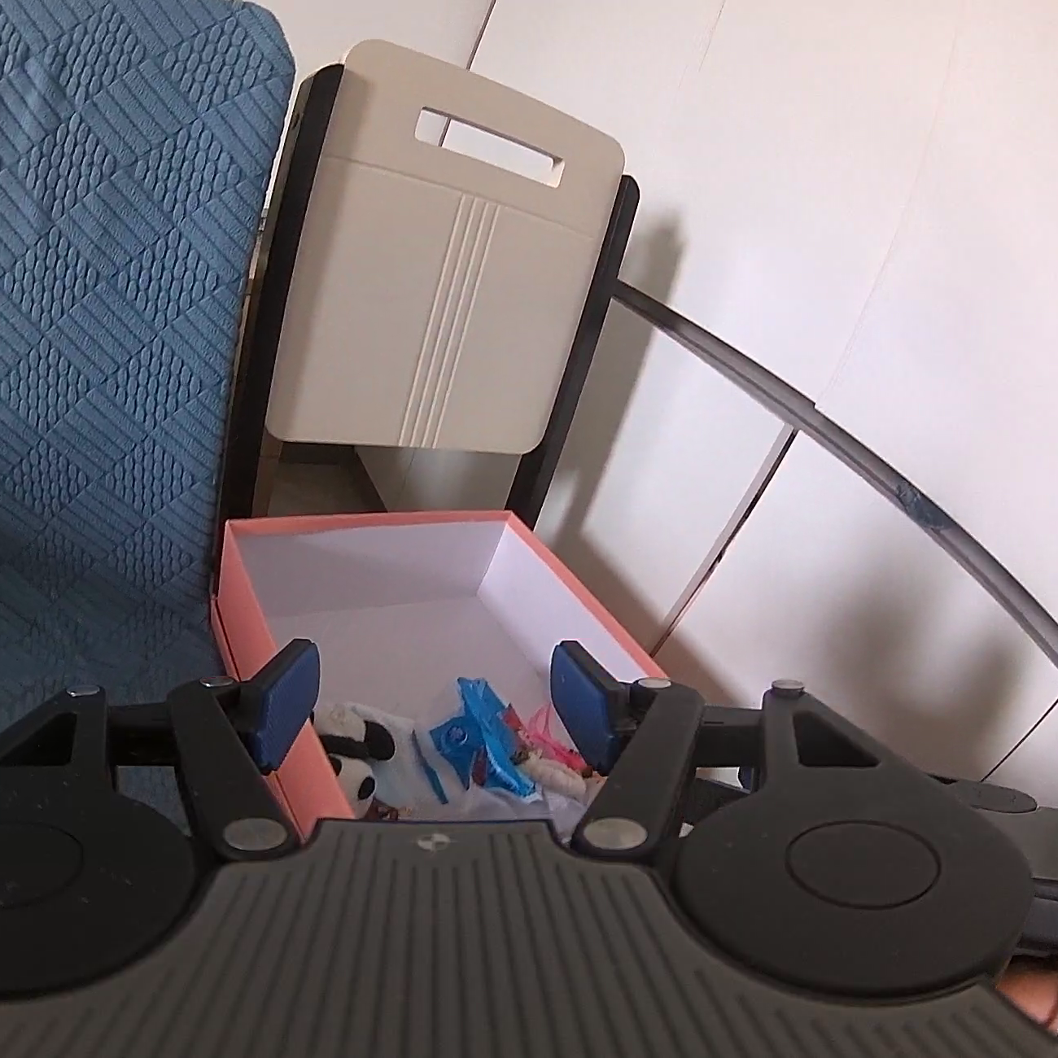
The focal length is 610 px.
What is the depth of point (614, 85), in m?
0.709
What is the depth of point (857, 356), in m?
0.442
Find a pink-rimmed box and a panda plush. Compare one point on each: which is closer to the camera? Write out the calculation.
Pink-rimmed box: pixel (407, 604), depth ≈ 64.1 cm
Panda plush: pixel (357, 744), depth ≈ 41.4 cm
Comparison: 41.4 < 64.1
Answer: panda plush
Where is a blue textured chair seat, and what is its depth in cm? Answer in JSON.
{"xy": [54, 174], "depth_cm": 31.0}
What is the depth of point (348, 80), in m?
0.366
